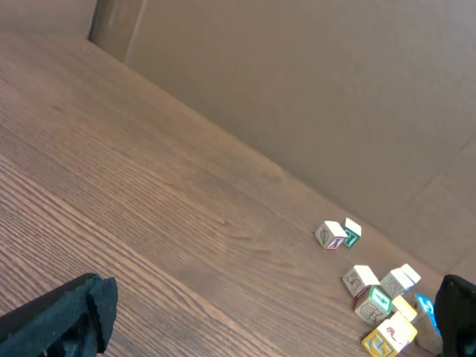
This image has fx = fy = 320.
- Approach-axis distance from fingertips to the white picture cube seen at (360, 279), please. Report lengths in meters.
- 0.243 m
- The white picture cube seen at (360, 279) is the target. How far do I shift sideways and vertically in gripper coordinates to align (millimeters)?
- 124 mm to the right, then 224 mm down
